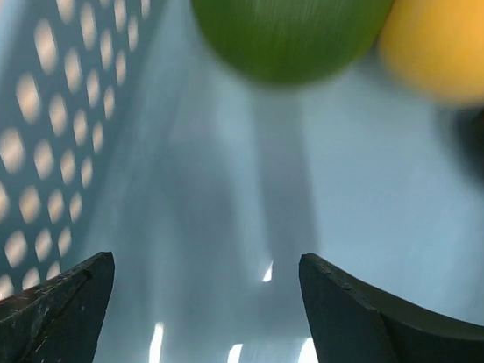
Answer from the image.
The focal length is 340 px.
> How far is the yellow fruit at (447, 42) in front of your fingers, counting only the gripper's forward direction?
Looks like 42 millimeters.
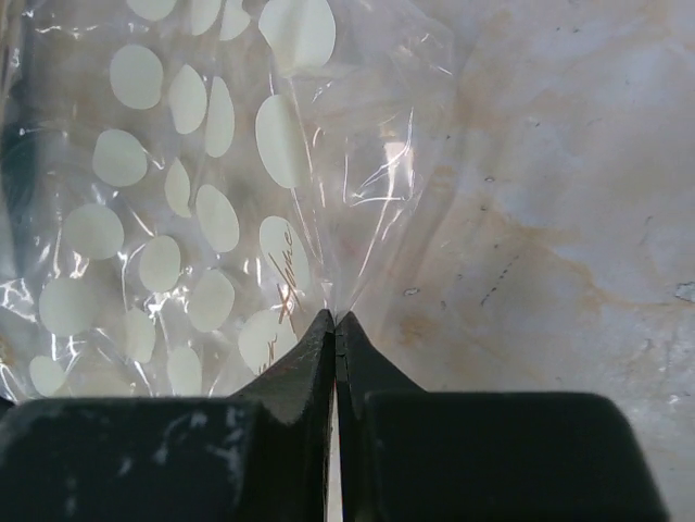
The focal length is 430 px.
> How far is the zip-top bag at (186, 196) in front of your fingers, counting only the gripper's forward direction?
Looks like 81 millimeters.
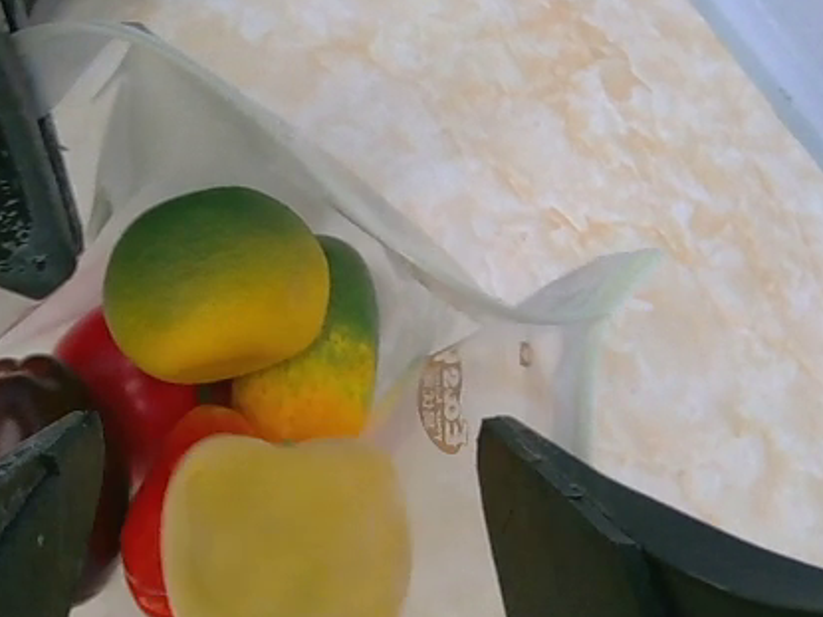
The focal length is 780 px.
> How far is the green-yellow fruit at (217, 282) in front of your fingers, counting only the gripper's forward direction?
Looks like 79 millimeters.
